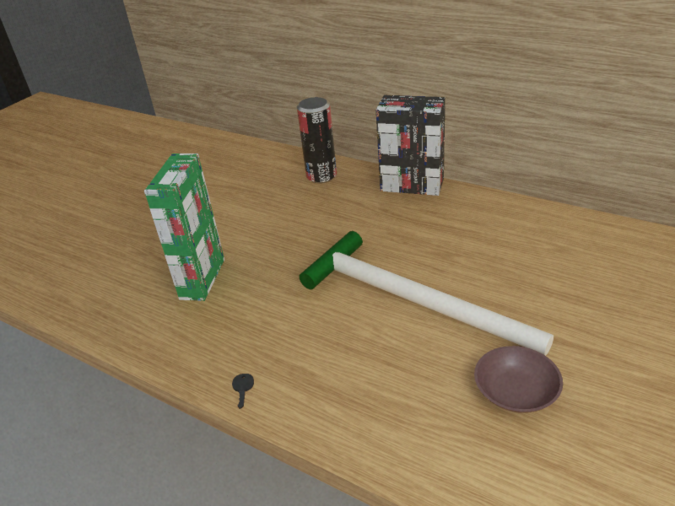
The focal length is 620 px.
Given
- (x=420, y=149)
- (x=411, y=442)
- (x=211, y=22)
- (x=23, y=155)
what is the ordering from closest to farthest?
1. (x=411, y=442)
2. (x=420, y=149)
3. (x=23, y=155)
4. (x=211, y=22)

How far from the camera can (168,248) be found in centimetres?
78.5

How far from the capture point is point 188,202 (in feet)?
2.54

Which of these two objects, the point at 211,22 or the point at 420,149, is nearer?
the point at 420,149

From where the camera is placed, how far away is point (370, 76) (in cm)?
138.5

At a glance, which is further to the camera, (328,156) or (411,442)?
(328,156)

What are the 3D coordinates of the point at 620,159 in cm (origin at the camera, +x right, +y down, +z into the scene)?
(54.2, -17.9, 119.6)

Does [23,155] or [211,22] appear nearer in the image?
[23,155]

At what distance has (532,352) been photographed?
682mm

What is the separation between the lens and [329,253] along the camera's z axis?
2.787 feet

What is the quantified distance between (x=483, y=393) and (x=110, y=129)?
3.240 feet

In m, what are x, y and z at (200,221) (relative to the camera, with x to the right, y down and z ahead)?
(-0.178, -0.041, 0.811)

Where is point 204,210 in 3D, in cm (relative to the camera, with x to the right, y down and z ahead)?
(-17.5, -5.6, 82.4)

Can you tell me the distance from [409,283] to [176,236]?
296 mm

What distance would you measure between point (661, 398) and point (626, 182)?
0.68 m

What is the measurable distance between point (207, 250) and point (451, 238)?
1.126 feet

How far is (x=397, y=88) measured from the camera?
1367 millimetres

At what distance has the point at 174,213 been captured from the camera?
0.75 metres

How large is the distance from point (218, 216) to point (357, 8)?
1.960 ft

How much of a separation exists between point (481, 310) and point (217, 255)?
37.0 cm

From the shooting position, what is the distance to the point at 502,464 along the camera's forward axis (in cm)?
60.2

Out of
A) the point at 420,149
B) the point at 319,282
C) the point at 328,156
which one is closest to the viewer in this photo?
the point at 319,282

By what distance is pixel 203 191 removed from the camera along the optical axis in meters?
0.82
